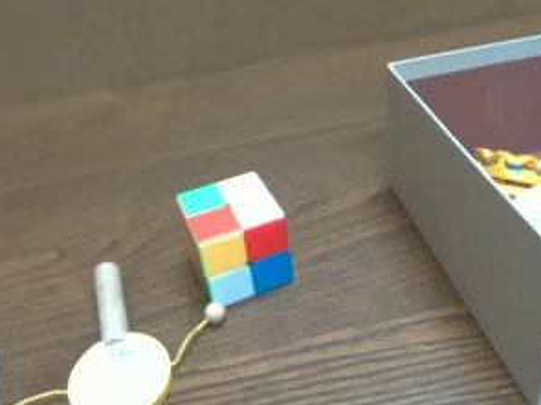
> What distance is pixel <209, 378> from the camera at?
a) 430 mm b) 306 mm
b
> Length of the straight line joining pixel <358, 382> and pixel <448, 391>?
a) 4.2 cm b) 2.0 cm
a
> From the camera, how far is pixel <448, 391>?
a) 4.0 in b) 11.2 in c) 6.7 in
b
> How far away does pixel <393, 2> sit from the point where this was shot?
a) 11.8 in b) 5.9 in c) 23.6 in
c
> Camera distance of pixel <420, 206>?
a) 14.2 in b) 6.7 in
a
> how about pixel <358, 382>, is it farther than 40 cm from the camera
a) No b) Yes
a
